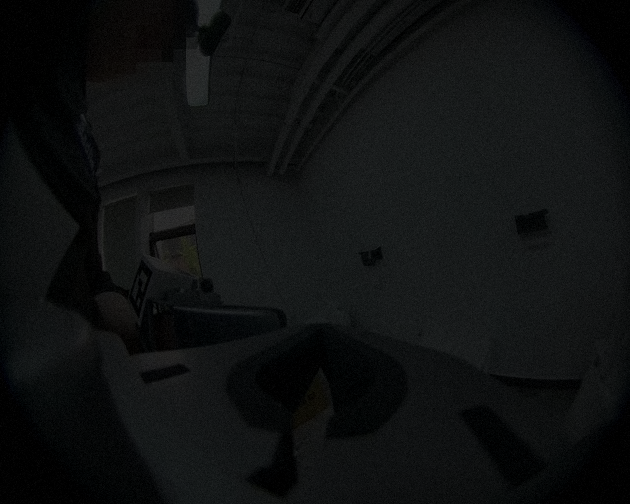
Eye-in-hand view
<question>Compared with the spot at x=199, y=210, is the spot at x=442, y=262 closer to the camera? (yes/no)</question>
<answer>yes</answer>
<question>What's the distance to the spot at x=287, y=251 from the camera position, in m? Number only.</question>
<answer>2.02</answer>
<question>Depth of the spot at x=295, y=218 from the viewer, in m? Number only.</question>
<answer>2.15</answer>
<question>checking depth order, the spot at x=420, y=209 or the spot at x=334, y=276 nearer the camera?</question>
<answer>spot at x=420, y=209</answer>
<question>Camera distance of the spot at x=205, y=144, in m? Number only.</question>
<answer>1.42</answer>
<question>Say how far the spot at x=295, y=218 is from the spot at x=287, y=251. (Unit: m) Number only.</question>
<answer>0.52</answer>
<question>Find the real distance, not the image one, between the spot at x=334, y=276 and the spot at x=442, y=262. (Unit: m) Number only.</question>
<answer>1.28</answer>
